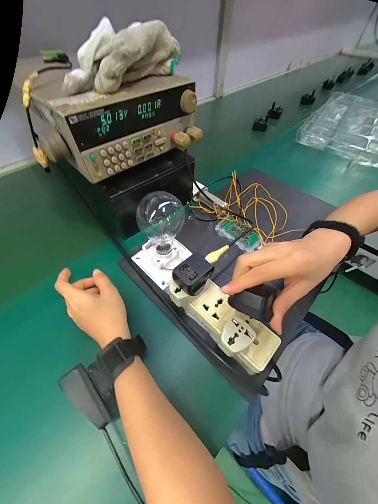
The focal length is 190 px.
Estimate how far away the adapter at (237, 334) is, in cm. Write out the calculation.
Edge pixels: (223, 351), (249, 325)
Actual size ~ 4.6 cm
Apparent size = sqrt((249 - 223)**2 + (351 - 325)**2) = 37 px
Distance = focal length * actual size / apparent size = 190 * 4.6 / 37 = 23.6 cm
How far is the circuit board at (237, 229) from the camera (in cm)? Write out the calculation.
Edge pixels: (220, 220), (260, 246)
Actual size ~ 9.7 cm
Apparent size = sqrt((260 - 220)**2 + (246 - 220)**2) = 48 px
Distance = focal length * actual size / apparent size = 190 * 9.7 / 48 = 38.4 cm
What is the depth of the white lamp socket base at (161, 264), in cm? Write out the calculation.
Edge pixels: (178, 241), (146, 275)
Actual size ~ 8.3 cm
Apparent size = sqrt((178 - 146)**2 + (275 - 241)**2) = 47 px
Distance = focal length * actual size / apparent size = 190 * 8.3 / 47 = 33.6 cm
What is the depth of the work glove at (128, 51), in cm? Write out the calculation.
Edge pixels: (77, 57), (180, 51)
Actual size ~ 14.5 cm
Apparent size = sqrt((180 - 77)**2 + (57 - 51)**2) = 103 px
Distance = focal length * actual size / apparent size = 190 * 14.5 / 103 = 26.7 cm
